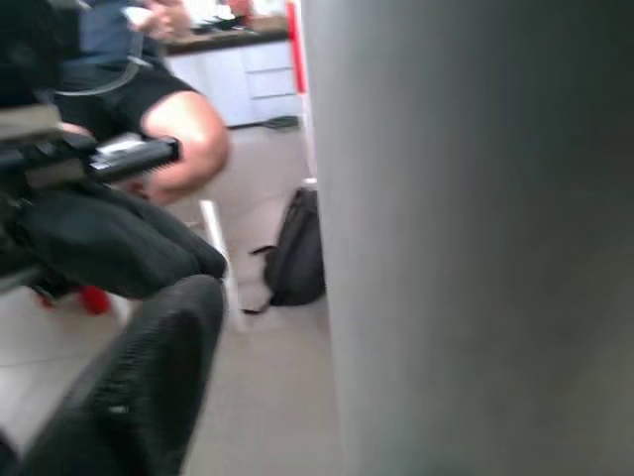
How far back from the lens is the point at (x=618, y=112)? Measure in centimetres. 10.0 cm.
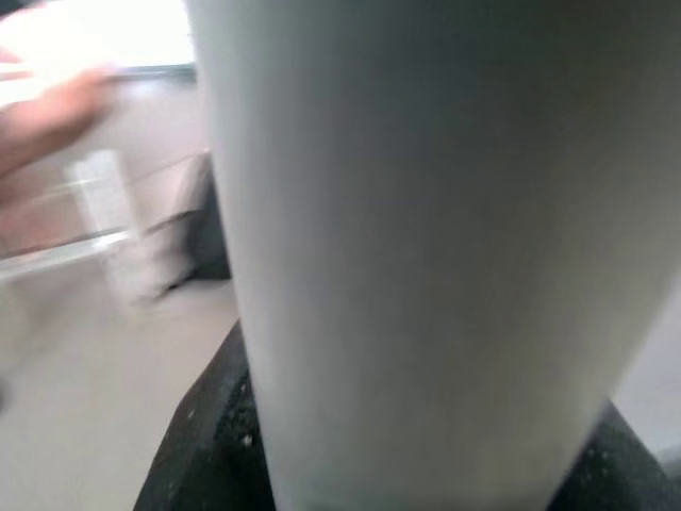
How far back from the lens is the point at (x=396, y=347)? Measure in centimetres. 5.0 cm.
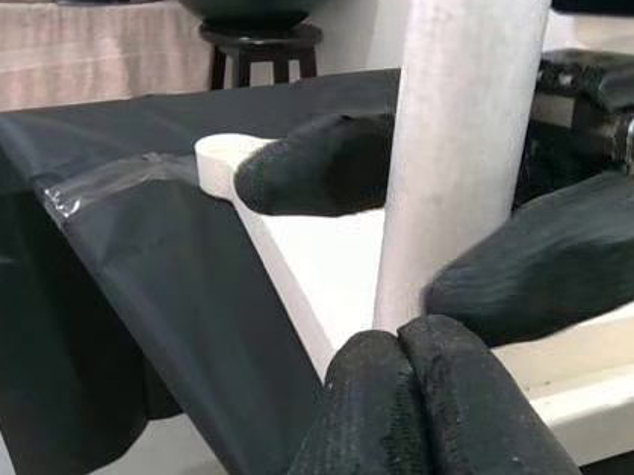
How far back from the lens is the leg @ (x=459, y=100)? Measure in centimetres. 13.1 cm.
